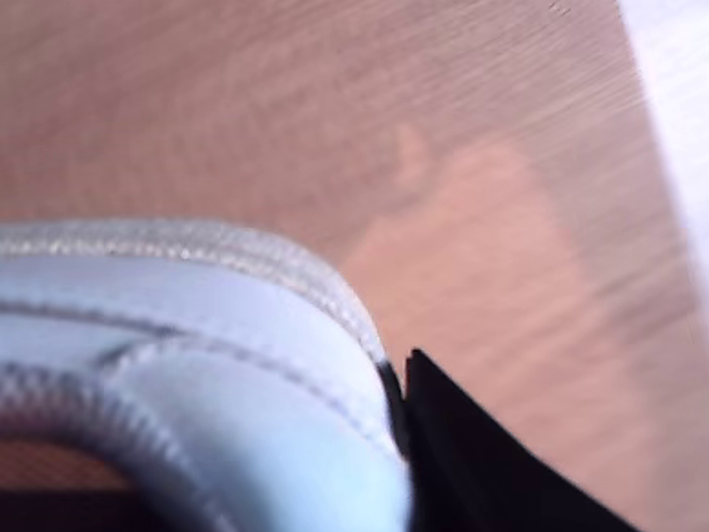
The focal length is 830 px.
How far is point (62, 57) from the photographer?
0.217m

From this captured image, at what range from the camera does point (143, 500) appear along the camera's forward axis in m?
0.086

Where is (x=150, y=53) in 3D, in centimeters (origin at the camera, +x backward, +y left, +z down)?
(-22.3, 5.6, -5.8)

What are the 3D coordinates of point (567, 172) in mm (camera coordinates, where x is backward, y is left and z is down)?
(-266, -69, -30)

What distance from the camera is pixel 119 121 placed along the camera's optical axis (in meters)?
0.224

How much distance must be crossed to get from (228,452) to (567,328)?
0.209 metres

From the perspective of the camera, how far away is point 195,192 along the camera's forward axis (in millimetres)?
234

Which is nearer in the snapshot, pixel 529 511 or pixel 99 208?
pixel 529 511

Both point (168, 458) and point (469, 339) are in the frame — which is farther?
point (469, 339)

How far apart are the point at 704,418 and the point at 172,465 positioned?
258 mm

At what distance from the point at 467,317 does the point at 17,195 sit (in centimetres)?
13.8

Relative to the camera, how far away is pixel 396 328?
0.851ft

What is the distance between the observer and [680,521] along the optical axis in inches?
11.97

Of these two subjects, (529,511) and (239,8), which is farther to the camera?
(239,8)

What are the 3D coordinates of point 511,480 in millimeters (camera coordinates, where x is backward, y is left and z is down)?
(-92, -17, 23)

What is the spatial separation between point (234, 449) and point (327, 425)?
12mm

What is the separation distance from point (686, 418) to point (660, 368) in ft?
0.071

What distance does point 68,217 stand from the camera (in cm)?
22.6

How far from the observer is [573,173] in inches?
10.48

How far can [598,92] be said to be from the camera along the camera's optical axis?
0.263 meters

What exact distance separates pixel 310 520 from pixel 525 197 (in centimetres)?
19.6
